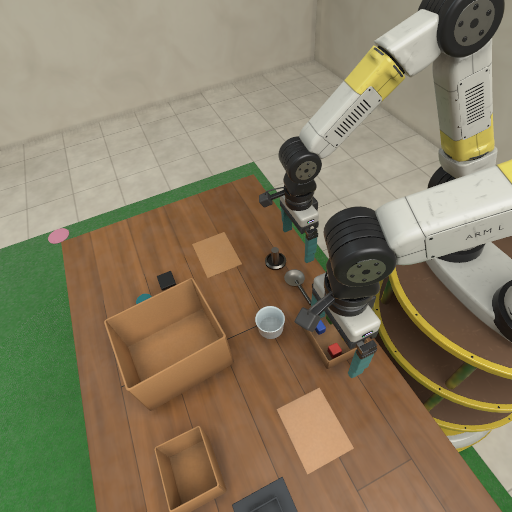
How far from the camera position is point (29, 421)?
5.447 ft

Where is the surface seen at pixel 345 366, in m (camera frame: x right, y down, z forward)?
(0.231, 0.285, 0.910)

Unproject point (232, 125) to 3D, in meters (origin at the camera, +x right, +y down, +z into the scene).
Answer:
(-0.207, -1.152, 3.119)

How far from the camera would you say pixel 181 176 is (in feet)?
8.945

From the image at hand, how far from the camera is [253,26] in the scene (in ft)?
10.856

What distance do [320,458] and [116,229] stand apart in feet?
3.232

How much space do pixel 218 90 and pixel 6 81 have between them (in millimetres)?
1787

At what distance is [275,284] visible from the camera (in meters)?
1.083

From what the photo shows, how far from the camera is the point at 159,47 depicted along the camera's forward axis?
10.183ft

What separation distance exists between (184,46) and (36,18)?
1.140 meters

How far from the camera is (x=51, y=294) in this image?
2111mm

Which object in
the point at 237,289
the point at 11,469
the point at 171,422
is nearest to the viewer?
the point at 171,422

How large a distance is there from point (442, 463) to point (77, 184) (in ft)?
9.421

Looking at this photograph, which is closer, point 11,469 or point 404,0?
point 11,469

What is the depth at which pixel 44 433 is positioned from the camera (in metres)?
1.622

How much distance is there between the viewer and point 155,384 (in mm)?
793

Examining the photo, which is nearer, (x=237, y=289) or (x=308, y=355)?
(x=308, y=355)

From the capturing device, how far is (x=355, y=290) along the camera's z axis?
444 mm

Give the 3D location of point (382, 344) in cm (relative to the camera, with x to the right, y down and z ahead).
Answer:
(46.9, 32.8, 131.1)

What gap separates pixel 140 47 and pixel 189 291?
9.625 ft

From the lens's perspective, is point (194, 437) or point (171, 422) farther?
point (171, 422)

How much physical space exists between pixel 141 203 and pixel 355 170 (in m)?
1.587

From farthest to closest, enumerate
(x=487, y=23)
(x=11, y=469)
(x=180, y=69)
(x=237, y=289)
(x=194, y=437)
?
1. (x=180, y=69)
2. (x=11, y=469)
3. (x=237, y=289)
4. (x=194, y=437)
5. (x=487, y=23)
